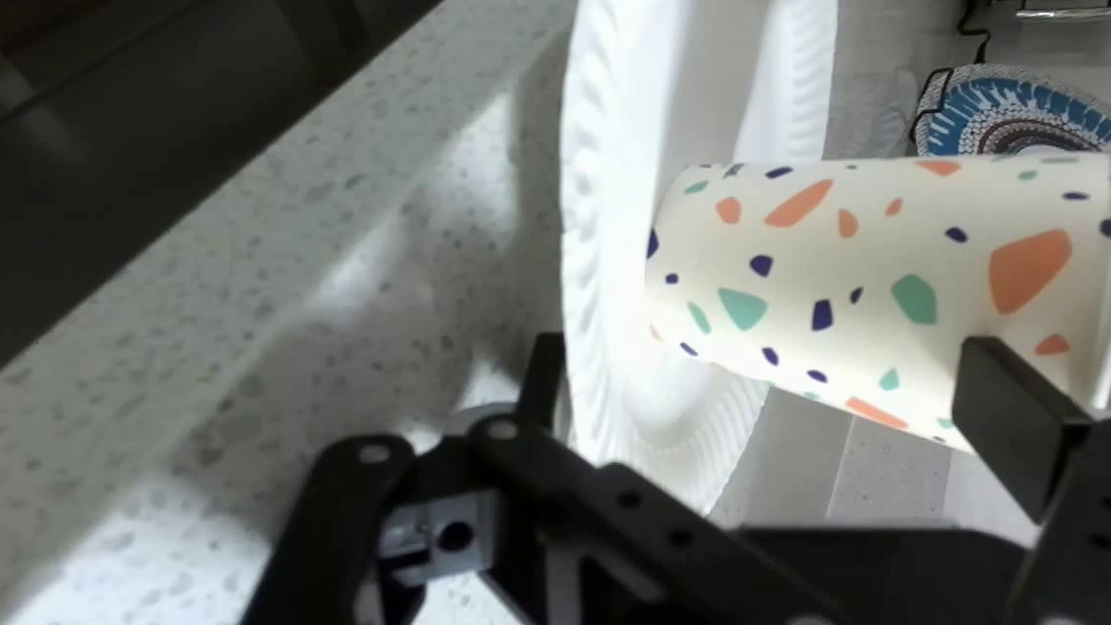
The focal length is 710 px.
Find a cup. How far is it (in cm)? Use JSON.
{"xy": [834, 267], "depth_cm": 17.5}
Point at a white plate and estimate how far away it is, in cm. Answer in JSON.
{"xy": [703, 33], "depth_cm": 21.4}
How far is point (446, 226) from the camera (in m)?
0.124
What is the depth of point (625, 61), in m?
0.170
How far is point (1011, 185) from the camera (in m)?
0.163
